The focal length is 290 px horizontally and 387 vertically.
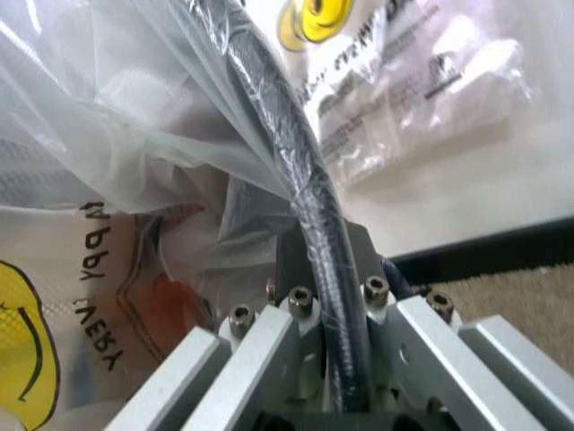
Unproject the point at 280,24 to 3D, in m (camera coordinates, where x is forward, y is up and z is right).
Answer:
(0.395, 0.194, -0.005)

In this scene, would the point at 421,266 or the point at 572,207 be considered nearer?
the point at 572,207

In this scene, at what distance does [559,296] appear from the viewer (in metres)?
0.338

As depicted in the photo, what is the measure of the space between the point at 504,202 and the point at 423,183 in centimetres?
9.7

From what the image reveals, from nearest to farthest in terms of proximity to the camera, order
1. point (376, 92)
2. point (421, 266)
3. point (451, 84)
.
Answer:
point (451, 84) < point (376, 92) < point (421, 266)

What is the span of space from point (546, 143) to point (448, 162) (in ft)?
0.321

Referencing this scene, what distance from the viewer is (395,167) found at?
1.384ft

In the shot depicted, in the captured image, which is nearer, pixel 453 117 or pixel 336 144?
pixel 453 117

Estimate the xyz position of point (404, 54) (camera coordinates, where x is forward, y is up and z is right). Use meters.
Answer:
(0.297, 0.124, 0.123)

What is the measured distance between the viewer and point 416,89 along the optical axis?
0.983ft

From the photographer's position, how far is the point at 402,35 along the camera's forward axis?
0.292m

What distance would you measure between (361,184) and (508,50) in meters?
0.243

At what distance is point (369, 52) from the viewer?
0.321 meters

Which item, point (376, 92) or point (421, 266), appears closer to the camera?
point (376, 92)

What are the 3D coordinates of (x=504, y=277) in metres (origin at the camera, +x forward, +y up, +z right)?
(0.398, -0.064, 0.304)

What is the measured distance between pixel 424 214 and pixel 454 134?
0.159m

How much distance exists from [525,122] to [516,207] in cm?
8.5

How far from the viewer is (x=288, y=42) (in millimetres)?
399

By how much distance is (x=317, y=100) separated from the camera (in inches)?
15.61

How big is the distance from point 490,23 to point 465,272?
0.938 ft

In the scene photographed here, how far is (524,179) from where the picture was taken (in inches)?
13.72

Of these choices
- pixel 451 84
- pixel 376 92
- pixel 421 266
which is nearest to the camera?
pixel 451 84

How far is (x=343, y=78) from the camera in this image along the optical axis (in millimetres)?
356
